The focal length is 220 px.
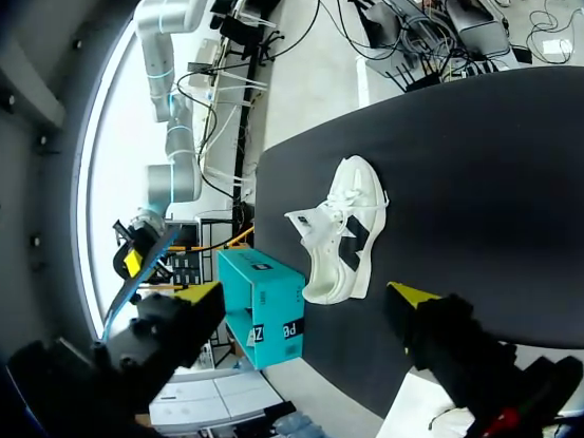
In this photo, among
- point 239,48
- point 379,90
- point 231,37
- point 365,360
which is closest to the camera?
point 365,360

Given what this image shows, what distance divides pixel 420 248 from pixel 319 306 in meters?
0.325

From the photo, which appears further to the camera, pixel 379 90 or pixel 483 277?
pixel 379 90

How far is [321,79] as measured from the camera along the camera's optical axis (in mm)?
1734

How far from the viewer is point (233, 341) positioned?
319.1cm

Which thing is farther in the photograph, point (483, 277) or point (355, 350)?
point (355, 350)

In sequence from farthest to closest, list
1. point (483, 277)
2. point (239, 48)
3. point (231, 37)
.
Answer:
1. point (239, 48)
2. point (231, 37)
3. point (483, 277)

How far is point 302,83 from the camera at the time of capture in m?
2.010

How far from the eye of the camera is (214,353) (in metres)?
3.175

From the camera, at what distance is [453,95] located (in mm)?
245

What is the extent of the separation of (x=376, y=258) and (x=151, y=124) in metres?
3.459

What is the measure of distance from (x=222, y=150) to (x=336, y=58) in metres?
2.290

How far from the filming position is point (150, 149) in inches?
103.68

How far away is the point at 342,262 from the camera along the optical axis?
0.373m

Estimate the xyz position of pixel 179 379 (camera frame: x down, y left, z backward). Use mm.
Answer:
(2530, 1791, -2464)

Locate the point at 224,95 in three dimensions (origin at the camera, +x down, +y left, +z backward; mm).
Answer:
(-2023, 1143, -3152)

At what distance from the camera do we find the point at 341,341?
0.472 metres

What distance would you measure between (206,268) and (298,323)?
9.686 feet

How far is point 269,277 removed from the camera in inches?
22.76

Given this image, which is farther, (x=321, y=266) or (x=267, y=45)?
(x=267, y=45)

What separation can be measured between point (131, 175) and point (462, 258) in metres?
3.475

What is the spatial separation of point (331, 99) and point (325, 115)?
0.146 metres

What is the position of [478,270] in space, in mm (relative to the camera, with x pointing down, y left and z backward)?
(79, -266, -229)
